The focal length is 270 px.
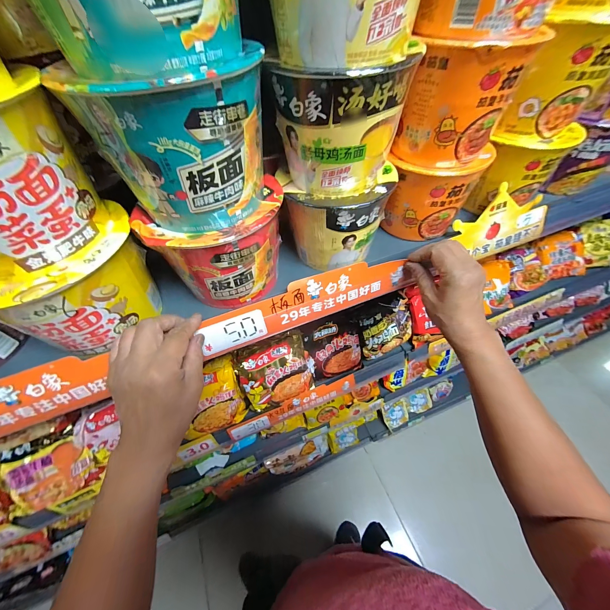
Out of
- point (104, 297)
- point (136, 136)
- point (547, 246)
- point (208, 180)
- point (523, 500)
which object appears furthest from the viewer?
point (547, 246)

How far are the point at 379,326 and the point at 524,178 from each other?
0.357 meters

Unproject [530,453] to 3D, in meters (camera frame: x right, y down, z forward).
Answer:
(0.238, 0.157, 0.288)

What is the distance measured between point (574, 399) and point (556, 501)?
184.0 cm

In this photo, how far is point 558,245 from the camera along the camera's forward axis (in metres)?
0.768

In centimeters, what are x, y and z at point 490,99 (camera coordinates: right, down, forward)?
(17.0, -18.9, 25.0)

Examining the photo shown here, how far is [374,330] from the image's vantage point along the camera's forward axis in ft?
2.006

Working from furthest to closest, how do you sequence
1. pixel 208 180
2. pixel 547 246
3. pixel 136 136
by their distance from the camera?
1. pixel 547 246
2. pixel 208 180
3. pixel 136 136

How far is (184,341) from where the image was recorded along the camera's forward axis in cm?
26.2

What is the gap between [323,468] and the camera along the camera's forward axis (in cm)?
143.6

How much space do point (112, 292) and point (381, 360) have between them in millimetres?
572

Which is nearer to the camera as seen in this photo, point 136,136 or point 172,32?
point 172,32

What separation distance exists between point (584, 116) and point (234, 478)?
129.9 cm

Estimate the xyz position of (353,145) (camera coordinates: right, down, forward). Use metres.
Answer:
(0.042, -0.137, 0.234)

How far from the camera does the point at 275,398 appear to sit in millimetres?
569

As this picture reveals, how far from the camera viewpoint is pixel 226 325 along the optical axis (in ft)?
1.041

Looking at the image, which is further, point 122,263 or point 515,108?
point 515,108

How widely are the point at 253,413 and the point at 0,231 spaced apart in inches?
19.77

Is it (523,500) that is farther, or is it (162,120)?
(523,500)

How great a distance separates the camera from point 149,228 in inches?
9.82

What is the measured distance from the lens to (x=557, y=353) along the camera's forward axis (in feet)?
4.935

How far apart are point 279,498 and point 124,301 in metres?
1.546

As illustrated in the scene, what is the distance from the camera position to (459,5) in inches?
8.28
